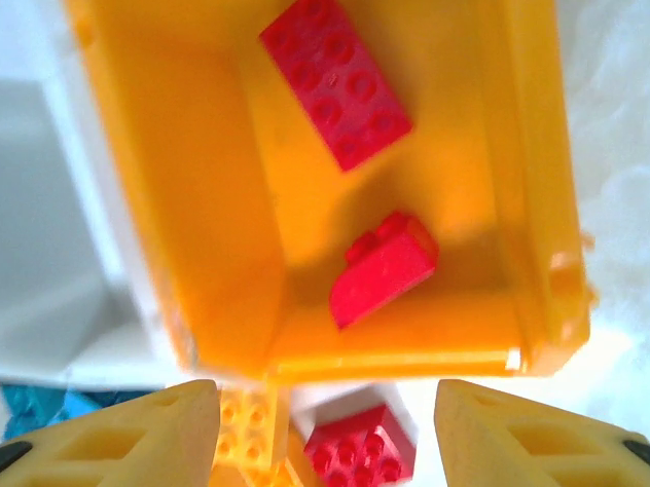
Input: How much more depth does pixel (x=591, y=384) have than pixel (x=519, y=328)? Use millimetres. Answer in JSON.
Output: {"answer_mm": 32}
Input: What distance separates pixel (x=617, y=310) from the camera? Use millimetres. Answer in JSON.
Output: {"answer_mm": 164}
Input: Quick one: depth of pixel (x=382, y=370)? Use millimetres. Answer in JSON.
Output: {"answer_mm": 154}
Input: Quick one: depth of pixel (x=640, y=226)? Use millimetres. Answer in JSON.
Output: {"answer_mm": 154}
